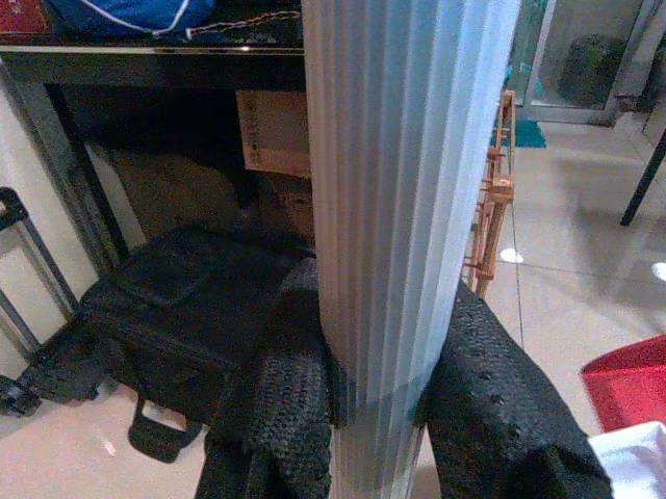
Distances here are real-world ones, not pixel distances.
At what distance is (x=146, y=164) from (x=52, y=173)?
0.207m

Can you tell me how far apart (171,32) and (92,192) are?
46.0cm

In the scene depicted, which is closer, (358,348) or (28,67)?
(358,348)

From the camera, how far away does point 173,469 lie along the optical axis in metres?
0.845

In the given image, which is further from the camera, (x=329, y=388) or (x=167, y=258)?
(x=167, y=258)

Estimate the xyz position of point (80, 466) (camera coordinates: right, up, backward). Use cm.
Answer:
(-51.4, -44.3, -85.9)

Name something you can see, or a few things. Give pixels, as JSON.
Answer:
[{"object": "ribbed white broom pole", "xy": [401, 187]}]

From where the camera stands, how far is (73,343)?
3.228ft

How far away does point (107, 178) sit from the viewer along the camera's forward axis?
1.166m

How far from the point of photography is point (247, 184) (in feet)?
3.238

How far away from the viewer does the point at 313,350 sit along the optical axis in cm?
6.9

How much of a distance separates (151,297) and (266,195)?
34.4 cm

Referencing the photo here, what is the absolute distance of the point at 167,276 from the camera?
951 millimetres

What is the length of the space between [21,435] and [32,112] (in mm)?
692

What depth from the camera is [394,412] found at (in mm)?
72

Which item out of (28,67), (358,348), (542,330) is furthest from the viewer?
(542,330)

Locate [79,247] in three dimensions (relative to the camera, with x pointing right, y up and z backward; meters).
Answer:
(-0.669, 0.000, -1.112)

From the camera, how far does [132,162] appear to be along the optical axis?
3.646ft
